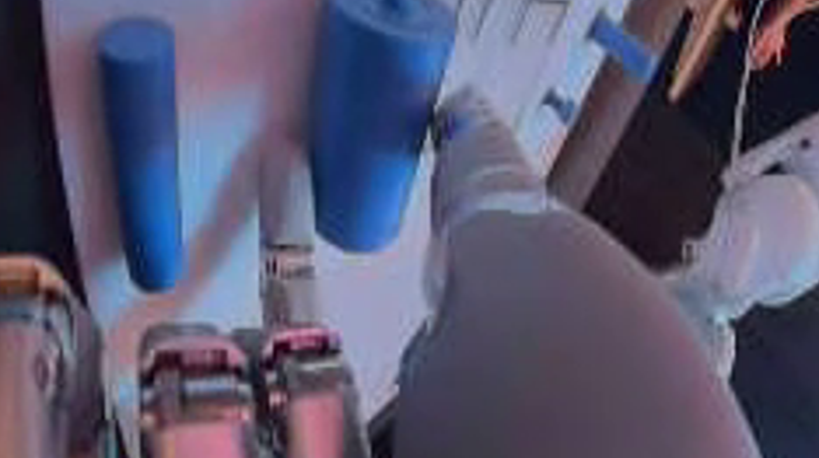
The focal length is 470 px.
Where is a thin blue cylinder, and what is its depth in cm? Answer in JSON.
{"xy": [145, 155], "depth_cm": 8.0}
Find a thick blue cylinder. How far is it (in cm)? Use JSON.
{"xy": [376, 106], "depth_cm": 11.3}
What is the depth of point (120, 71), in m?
0.07
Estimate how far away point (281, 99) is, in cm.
12.2
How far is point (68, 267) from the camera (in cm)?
9.9
